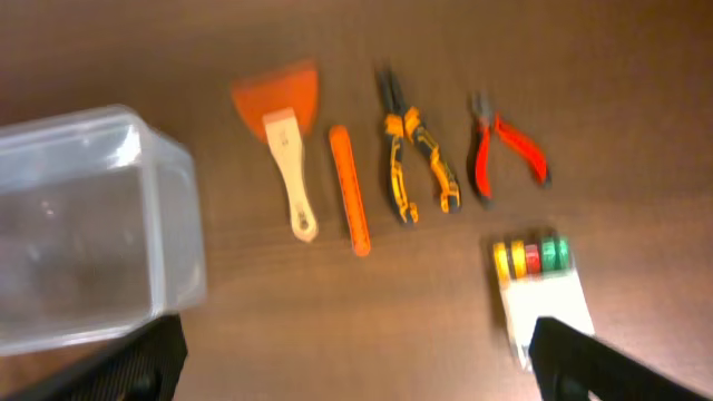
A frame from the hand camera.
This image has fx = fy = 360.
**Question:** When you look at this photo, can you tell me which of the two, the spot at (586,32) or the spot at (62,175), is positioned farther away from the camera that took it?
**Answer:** The spot at (62,175).

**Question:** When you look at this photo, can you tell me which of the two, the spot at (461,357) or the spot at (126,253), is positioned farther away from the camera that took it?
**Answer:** The spot at (126,253).

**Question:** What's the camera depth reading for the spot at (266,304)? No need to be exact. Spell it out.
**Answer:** Three hundred seventy-two millimetres.

